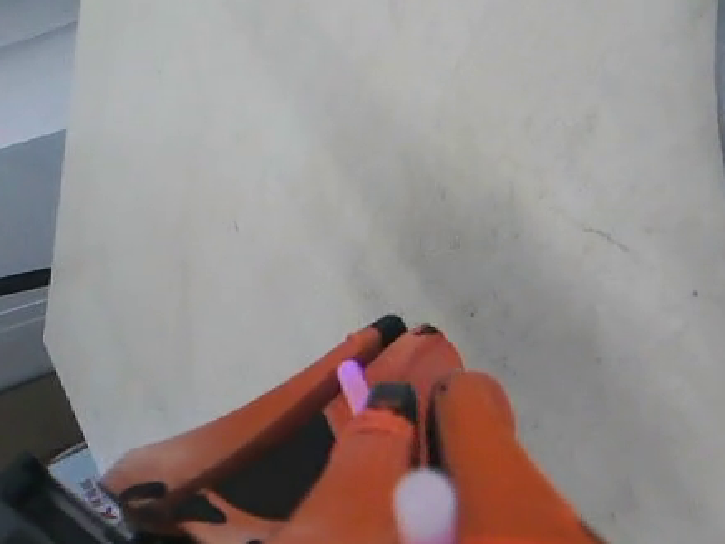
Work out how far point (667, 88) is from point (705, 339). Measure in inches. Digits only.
3.0
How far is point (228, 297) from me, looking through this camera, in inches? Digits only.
20.0
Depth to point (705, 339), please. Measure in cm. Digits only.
24.2
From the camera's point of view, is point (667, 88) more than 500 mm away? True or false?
false
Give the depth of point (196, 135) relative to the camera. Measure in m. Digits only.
0.488
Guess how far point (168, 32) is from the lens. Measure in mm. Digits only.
487
